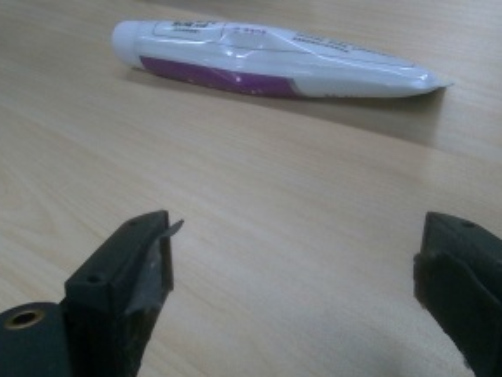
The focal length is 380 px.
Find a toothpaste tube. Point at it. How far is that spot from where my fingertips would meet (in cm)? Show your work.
Where the fingertips would meet: pixel (289, 230), depth ≈ 11.2 cm
Toothpaste tube: pixel (245, 58), depth ≈ 20.6 cm
Forward = object depth − fingertip depth = 20.6 − 11.2 = 9.4 cm
Right of the fingertips ≈ -1.6 cm
Down from the fingertips ≈ -8.8 cm
Distance = √(forward² + right² + down²) = √(9.4² + (-1.6)² + (-8.8)²) = 13.0 cm
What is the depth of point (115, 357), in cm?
6.7
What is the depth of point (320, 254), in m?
0.155
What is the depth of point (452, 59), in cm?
21.1
